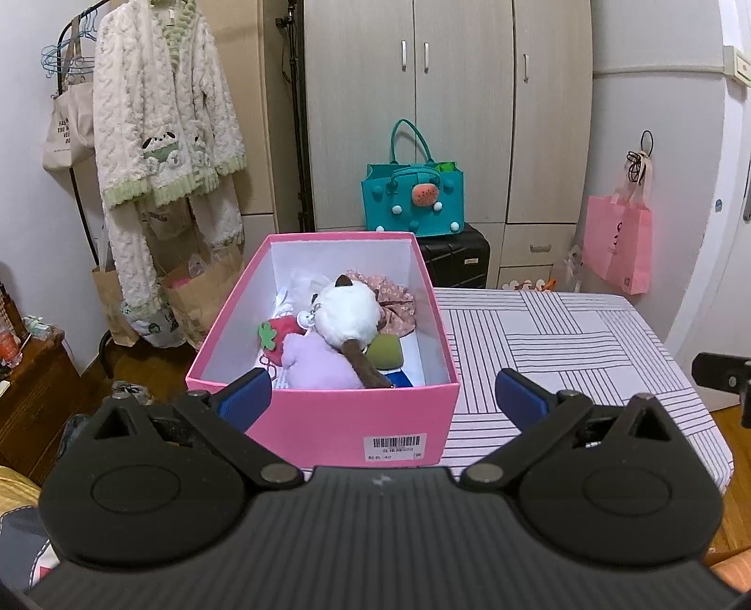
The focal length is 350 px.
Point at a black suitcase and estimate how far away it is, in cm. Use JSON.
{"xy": [457, 261], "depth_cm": 107.1}
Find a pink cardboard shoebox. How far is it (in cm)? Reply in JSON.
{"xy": [397, 426], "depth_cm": 25.2}
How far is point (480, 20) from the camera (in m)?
0.878
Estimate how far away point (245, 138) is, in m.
1.137
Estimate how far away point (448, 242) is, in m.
1.062
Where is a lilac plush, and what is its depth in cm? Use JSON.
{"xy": [311, 363], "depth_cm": 32.8}
